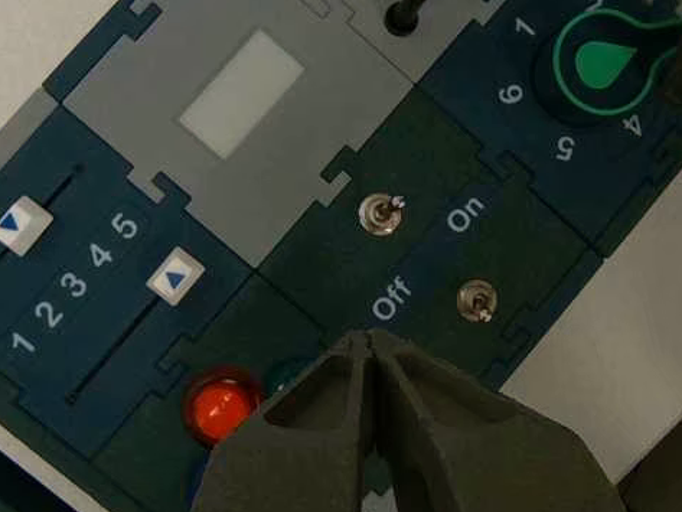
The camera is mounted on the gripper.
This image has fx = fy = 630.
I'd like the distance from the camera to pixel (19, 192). 23.6 cm.
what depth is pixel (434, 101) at 25.3 cm.
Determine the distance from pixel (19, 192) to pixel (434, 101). 16.6 cm.
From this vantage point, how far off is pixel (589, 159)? 26.1 cm.
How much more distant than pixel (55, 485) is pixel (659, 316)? 6.4 cm.
